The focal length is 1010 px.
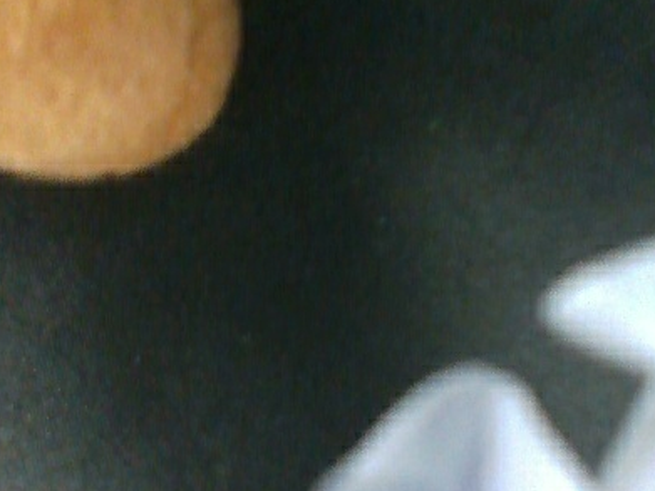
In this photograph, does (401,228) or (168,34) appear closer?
(168,34)

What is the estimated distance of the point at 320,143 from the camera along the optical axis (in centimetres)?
15.0

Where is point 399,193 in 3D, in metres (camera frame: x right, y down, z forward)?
(0.011, -0.008, 0.149)

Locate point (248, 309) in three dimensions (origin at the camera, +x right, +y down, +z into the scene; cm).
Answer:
(-1.2, 0.9, 15.0)

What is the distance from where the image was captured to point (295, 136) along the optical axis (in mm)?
150

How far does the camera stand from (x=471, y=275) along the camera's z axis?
14.9 centimetres

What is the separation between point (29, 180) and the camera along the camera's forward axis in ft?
0.500

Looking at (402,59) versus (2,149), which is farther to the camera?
(402,59)

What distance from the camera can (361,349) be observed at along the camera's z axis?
14.9 cm

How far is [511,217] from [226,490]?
5.8cm

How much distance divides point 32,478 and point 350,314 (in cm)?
5.3

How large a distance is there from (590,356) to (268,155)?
0.056 m

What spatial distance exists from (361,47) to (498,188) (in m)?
0.029

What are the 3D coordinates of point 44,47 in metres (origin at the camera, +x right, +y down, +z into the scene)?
(-0.022, -0.015, 0.082)

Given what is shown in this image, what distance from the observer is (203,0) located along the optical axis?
0.289ft

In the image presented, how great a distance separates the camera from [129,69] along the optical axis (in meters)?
0.085

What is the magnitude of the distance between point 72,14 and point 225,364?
78 mm

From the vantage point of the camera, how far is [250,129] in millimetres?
151

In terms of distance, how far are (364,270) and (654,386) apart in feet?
0.148

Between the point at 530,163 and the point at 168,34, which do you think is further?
the point at 530,163

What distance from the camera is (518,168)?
0.148 m
